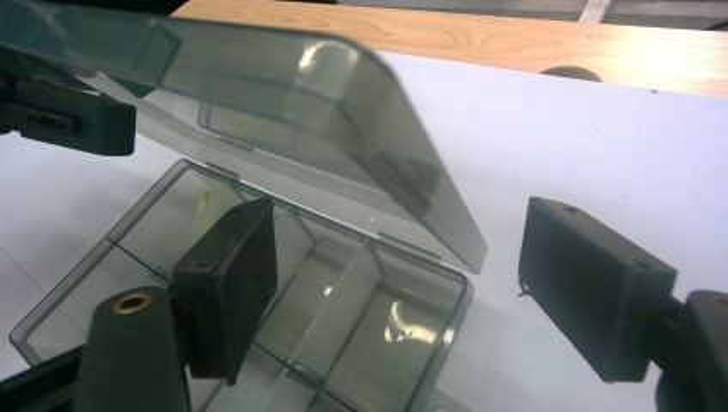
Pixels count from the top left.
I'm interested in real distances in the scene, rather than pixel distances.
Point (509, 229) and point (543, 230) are 13 cm apart.
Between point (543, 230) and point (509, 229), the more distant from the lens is point (509, 229).
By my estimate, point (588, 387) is 15 cm from the camera.
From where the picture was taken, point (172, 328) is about 6 cm away.
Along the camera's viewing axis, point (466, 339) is 18 cm out.
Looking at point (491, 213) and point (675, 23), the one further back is point (675, 23).
